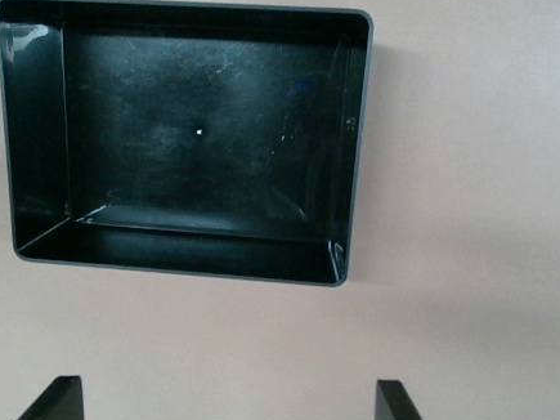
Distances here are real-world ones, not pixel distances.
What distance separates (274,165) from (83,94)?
0.223m

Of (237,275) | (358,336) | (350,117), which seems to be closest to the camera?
(237,275)

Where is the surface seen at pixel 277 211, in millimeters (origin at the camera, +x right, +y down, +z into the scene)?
(-3, 2, 555)

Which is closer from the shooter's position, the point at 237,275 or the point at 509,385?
the point at 237,275

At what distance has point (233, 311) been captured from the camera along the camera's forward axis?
23.23 inches

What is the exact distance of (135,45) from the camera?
51.8 centimetres

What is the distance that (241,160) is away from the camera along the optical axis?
0.543 metres

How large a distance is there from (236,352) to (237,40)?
0.358 metres

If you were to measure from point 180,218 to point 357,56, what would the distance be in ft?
0.852

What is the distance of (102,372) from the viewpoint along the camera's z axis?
0.620 meters

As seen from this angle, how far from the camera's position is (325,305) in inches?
22.86

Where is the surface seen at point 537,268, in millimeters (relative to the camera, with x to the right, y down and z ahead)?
(283, 65, 553)

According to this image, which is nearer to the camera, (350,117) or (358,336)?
(350,117)

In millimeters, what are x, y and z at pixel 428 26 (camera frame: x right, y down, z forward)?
(147, -182, 497)

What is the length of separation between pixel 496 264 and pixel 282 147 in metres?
0.269

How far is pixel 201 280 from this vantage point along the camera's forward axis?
58.3 centimetres

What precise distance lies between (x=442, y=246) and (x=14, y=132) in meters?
0.456

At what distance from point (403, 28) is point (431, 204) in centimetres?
18.4

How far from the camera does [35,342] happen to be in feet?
2.018

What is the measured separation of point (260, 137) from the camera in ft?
1.755

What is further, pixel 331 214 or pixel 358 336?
pixel 358 336

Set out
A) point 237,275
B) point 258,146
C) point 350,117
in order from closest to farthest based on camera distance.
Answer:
point 237,275 < point 350,117 < point 258,146

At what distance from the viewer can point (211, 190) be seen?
0.554 m
